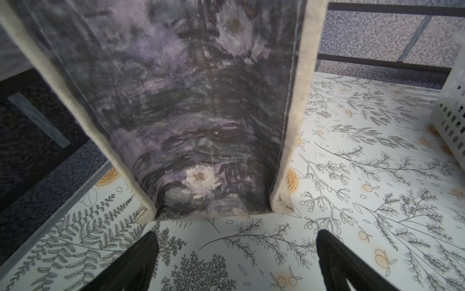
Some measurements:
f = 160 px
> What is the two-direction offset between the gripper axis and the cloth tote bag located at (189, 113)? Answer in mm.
Left by 37 mm, then up by 50 mm
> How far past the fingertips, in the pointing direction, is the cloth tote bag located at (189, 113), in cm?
6 cm
